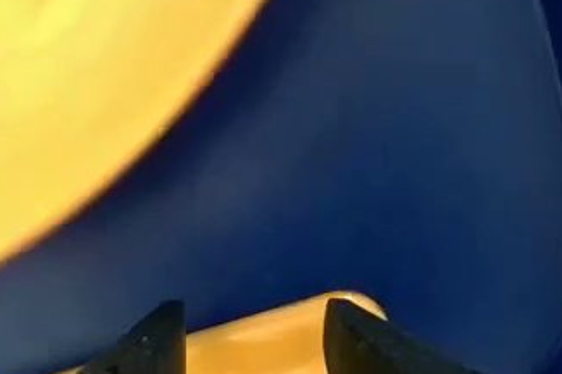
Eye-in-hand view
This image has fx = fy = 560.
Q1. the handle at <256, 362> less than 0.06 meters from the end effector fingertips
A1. yes

